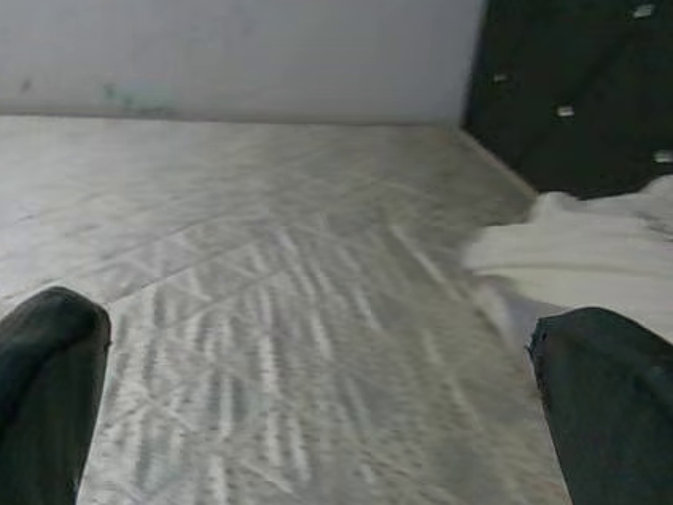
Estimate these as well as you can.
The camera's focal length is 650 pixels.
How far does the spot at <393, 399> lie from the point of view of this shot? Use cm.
It's 71 cm away.

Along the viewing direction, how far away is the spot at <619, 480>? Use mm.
It's roughly 84 mm from the lens.

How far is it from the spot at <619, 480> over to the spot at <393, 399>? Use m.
My estimate is 0.64 m.

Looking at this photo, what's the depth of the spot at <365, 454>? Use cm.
63 cm from the camera.

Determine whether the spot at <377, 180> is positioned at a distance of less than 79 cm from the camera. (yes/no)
No.

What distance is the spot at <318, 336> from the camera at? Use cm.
79 cm from the camera.

